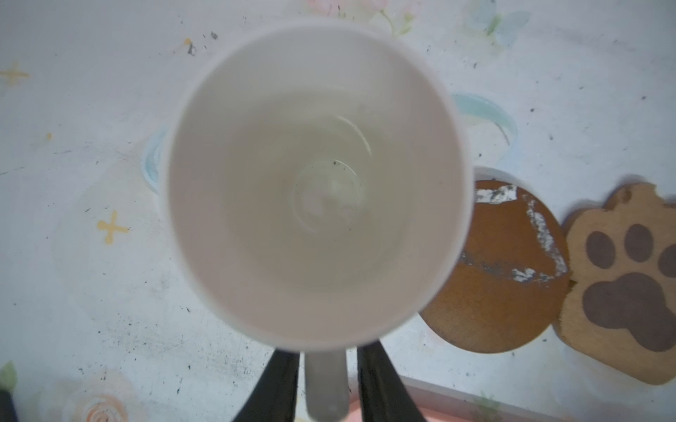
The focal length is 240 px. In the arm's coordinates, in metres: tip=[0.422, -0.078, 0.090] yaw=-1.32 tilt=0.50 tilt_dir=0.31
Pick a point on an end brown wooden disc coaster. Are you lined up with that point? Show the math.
End brown wooden disc coaster: at (496, 304)
Going straight down, the gripper lands at: (331, 338)
Error right in the image ≈ 0.110 m
Error up in the image ≈ -0.012 m (measured parallel to the ground, though from here the point appears above the landing spot)
Image right, in the arm's axes = (cos(yaw), sin(yaw)) = (cos(-1.32), sin(-1.32)) = (0.248, -0.969)
Image up, in the arm's axes = (-sin(yaw), cos(yaw)) = (0.969, 0.248)
Move = error right × image right + error up × image up = 0.110 × (0.248, -0.969) + (-0.012) × (0.969, 0.248) = (0.016, -0.110) m
Target = tip + move = (0.422, -0.078) + (0.016, -0.110) = (0.438, -0.188) m
Distance to move = √(0.016² + (-0.110)²) = 0.111 m
Lined up (within 0.02 m)? 0.111 ≥ 0.02, so no
